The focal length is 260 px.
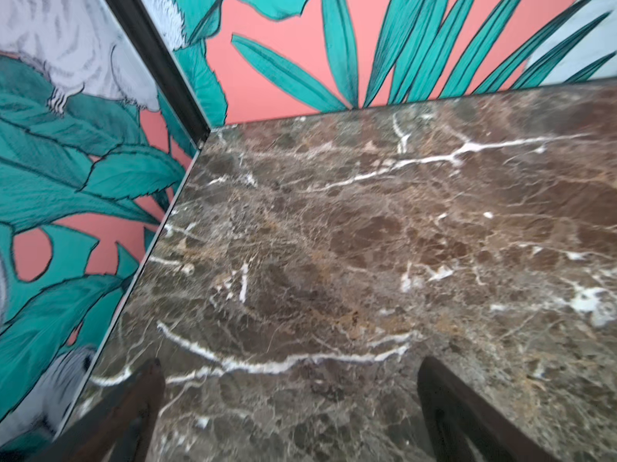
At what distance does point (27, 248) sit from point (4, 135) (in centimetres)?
9.7

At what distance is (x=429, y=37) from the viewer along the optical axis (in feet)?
1.060

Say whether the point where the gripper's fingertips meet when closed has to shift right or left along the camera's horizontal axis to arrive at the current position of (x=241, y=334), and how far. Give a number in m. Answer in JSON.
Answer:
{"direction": "left", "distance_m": 0.052}

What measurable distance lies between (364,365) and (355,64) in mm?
342

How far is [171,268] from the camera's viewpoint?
0.281 m

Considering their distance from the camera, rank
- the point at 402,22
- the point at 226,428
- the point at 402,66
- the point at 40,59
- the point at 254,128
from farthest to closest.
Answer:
1. the point at 254,128
2. the point at 402,66
3. the point at 402,22
4. the point at 40,59
5. the point at 226,428

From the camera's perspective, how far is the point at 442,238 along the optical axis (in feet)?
0.798

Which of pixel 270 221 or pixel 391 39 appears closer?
pixel 270 221

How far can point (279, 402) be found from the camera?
19.7 cm

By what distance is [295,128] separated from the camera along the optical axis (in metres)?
0.372

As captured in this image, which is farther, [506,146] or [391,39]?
[391,39]

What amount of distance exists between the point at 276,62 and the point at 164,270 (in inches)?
11.80

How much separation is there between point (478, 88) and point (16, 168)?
533mm

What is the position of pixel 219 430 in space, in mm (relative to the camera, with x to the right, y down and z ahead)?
(-68, 140, 194)

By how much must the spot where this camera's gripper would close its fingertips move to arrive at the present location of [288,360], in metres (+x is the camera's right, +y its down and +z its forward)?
(-0.009, 0.050, 0.116)

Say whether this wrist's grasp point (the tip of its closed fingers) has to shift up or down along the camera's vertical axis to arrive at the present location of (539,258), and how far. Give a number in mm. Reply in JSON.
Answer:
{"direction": "up", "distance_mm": 28}

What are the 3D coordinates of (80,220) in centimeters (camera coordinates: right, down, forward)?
(-25.7, -1.1, 27.1)

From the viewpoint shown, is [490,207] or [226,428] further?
[490,207]

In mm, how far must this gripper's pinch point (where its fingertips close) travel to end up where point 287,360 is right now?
127

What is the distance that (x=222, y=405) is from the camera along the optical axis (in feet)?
0.663

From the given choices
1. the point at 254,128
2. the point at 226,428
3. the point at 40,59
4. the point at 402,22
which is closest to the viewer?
the point at 226,428

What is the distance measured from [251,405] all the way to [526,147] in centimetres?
34.2

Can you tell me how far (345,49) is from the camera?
0.340 meters

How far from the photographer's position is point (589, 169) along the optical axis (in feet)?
0.831

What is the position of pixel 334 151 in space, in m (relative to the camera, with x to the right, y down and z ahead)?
(0.030, -0.095, 0.331)

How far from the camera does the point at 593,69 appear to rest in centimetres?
33.5

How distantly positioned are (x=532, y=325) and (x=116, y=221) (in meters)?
0.425
